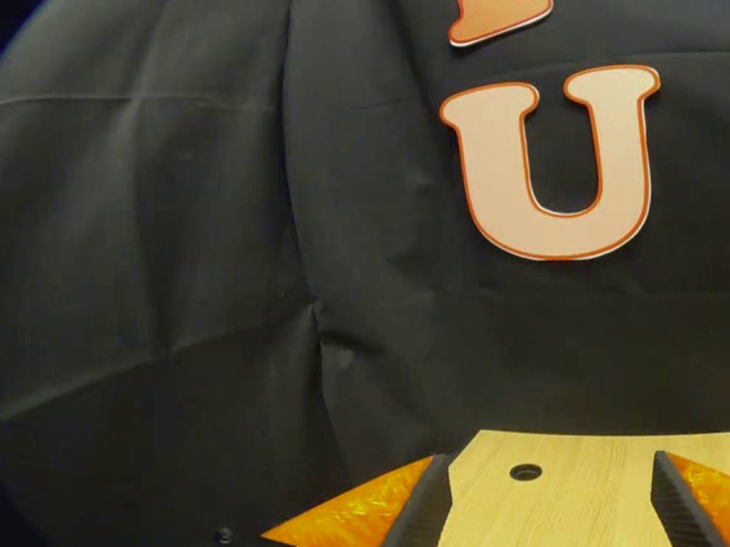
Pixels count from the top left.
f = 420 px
the spot at (238, 148) distance from lens: 62.8 cm
measured depth of the spot at (203, 182): 58.7 cm
sensor-to-spot at (208, 333) distance: 58.5 cm
more distant: the spot at (587, 139) or the spot at (377, 81): The spot at (377, 81)
the spot at (399, 335) farther than the spot at (715, 87) by: 34.3 cm
